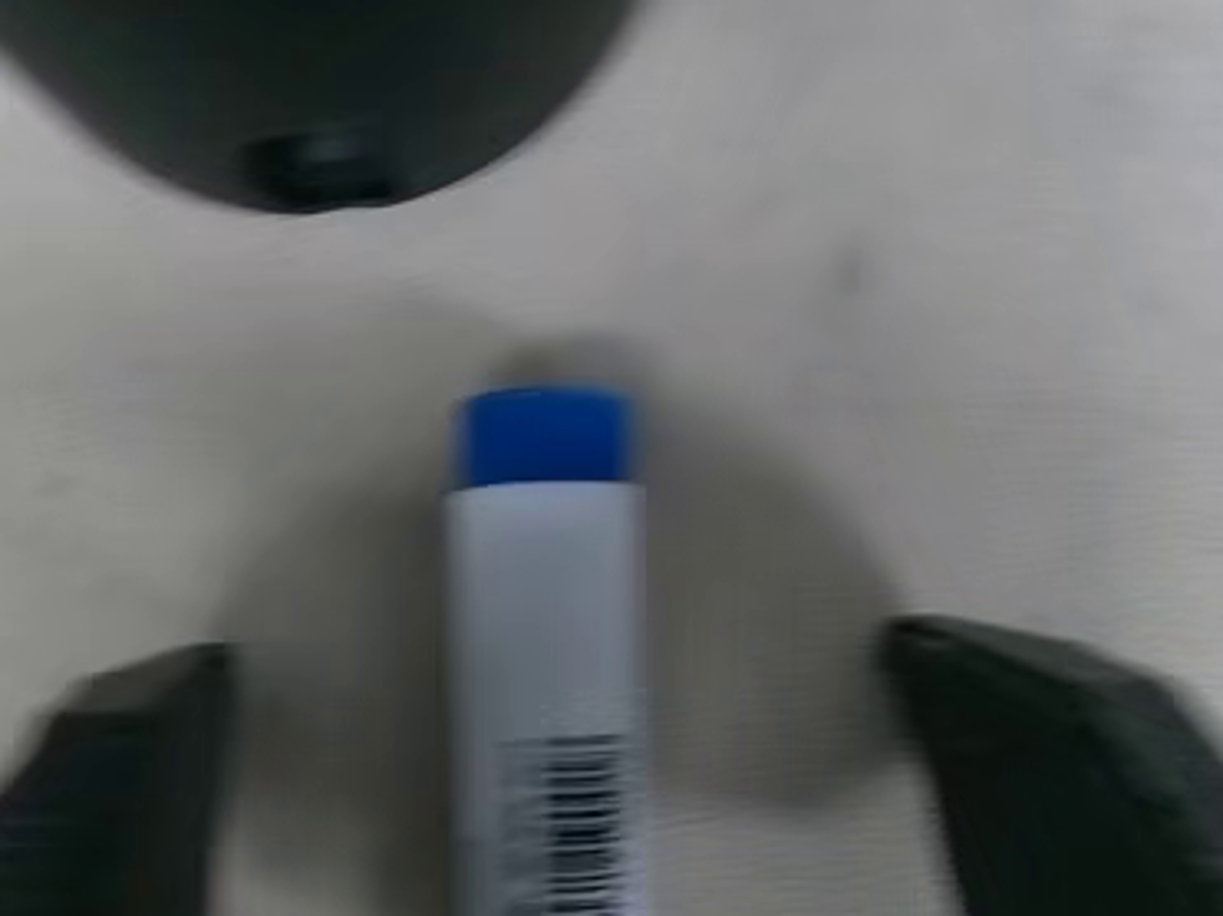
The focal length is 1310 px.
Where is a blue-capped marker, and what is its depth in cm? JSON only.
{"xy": [548, 499], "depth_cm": 9.9}
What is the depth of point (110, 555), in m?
0.108
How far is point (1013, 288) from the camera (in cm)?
10.9
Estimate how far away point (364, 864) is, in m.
0.106
